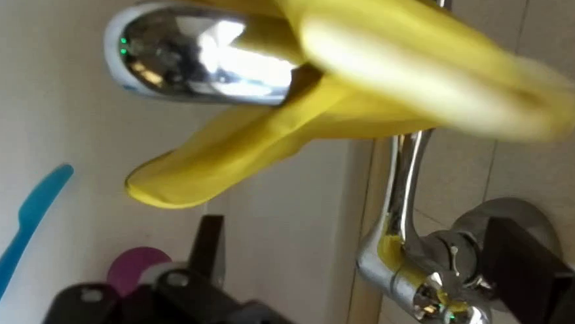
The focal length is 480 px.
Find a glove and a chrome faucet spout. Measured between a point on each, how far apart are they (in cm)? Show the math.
Glove: pixel (395, 67), depth ≈ 13.2 cm
Chrome faucet spout: pixel (206, 55), depth ≈ 13.6 cm
Difference in the image plane ≈ 5.3 cm
Depth difference = 13.6 - 13.2 = 0.4 cm
Straight-line distance = √(difference in the image plane² + depth difference²) = √(5.3² + 0.4²) = 5.3 cm
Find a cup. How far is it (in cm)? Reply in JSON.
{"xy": [131, 267], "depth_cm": 51.1}
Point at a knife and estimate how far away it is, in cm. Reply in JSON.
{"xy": [27, 224], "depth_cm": 49.5}
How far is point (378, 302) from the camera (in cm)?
44.3
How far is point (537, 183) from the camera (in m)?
0.28
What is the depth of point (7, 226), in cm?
49.0
